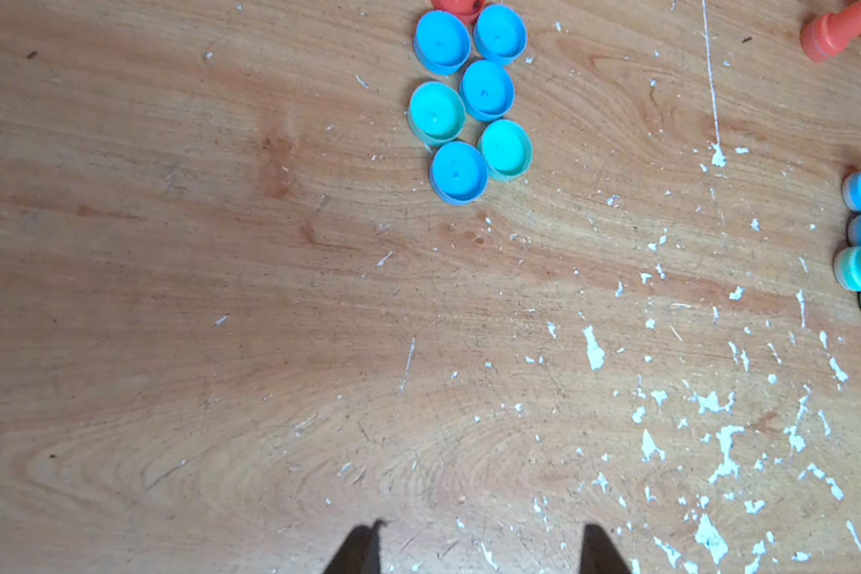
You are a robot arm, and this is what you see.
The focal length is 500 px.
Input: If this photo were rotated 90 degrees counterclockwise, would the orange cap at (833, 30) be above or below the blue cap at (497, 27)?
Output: Above.
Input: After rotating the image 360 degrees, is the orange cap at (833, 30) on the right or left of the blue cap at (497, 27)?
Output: Right.
